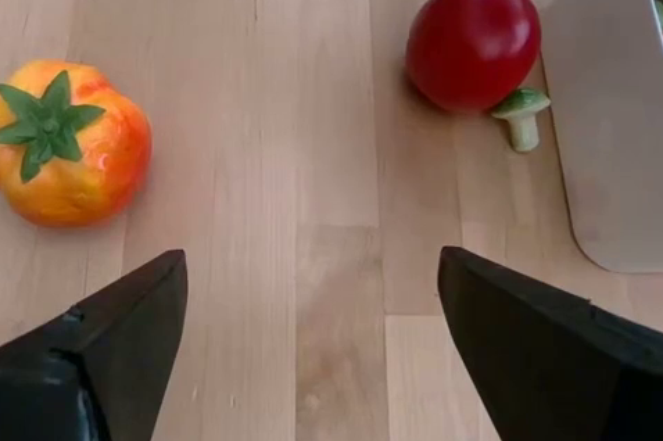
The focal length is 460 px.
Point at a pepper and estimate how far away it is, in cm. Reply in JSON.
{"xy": [57, 143], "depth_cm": 19.3}
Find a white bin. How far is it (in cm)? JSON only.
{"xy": [627, 81], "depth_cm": 22.1}
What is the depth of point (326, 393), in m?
0.231
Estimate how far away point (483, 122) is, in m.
0.279
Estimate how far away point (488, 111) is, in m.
0.280
